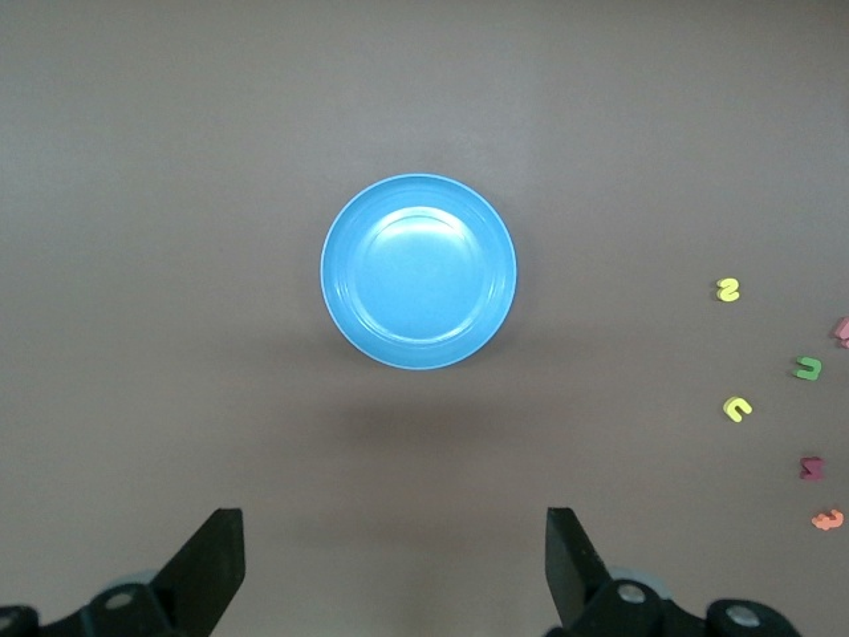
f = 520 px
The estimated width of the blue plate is 19.5 cm.
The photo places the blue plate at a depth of 53.2 cm.
